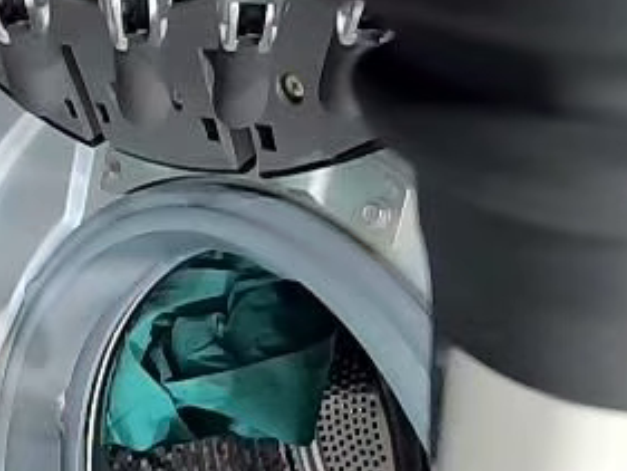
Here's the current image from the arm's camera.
Prompt: I'd like the distance from the camera to pixel (509,168).
Response: ~0.064 m

Prompt: I'd like the distance from the camera to pixel (454,179).
Response: ~0.069 m

Prompt: I'd like the distance from the camera to pixel (27,228).
Response: ~0.404 m

